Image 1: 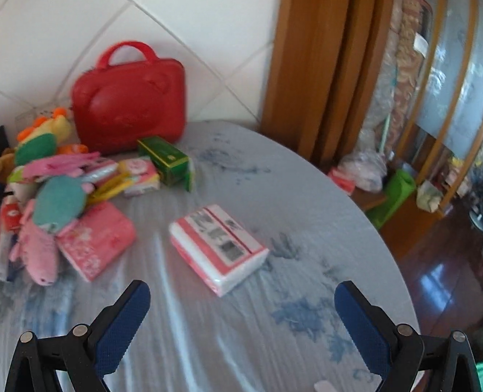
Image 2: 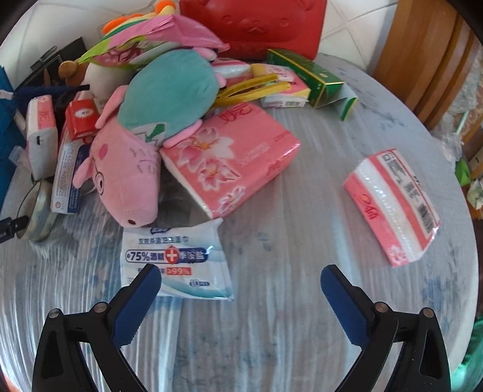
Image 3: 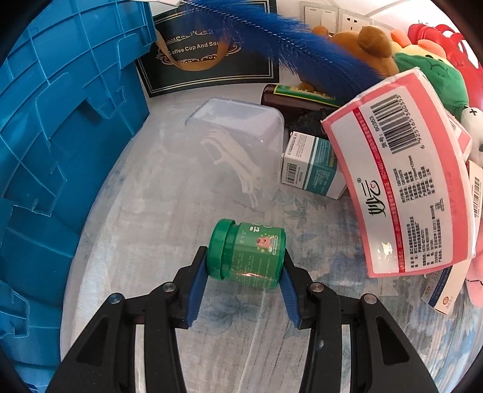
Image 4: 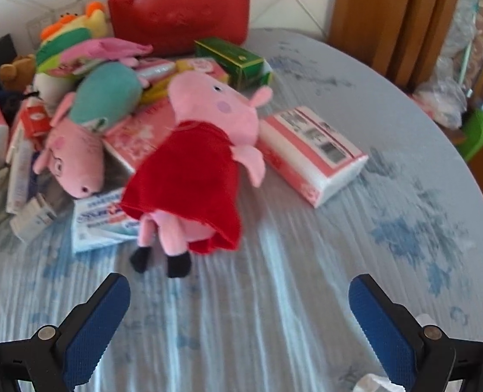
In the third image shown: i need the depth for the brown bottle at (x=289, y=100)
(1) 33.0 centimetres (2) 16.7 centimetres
(2)
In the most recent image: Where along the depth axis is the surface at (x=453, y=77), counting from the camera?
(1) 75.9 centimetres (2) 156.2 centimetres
(1)
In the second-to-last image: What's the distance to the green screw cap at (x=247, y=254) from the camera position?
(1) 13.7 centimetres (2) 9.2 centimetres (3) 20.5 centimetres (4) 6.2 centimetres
(2)
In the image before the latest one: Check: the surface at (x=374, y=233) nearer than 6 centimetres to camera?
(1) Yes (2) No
(2)
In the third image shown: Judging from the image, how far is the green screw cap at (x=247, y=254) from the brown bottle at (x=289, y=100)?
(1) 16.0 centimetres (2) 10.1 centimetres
(1)
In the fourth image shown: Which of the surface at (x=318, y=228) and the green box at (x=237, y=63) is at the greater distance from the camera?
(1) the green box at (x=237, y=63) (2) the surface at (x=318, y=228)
(1)
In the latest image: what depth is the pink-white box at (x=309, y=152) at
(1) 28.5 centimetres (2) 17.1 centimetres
(1)
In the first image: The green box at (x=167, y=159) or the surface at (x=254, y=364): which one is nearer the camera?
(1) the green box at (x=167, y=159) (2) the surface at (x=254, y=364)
(2)
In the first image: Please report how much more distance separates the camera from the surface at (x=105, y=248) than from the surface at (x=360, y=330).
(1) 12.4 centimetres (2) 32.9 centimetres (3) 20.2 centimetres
(3)
